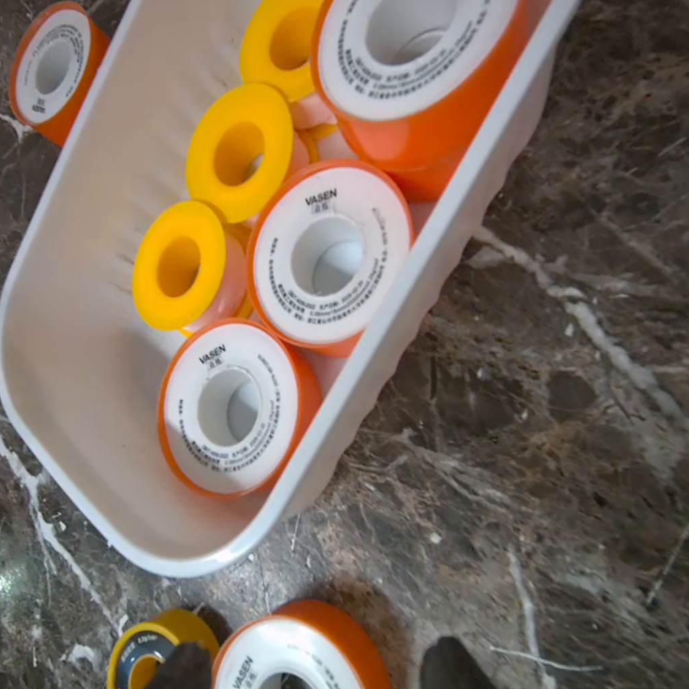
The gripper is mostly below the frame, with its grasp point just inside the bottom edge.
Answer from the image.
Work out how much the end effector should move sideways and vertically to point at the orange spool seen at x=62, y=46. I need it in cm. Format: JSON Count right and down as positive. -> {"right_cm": -15.6, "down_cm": -14.5}
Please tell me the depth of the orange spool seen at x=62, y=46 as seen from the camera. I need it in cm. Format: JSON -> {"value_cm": 27.5}
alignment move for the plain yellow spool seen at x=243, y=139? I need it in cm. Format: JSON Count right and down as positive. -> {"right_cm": -3.5, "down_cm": -9.5}
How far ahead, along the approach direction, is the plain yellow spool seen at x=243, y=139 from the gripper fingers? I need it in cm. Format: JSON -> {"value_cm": 17.4}
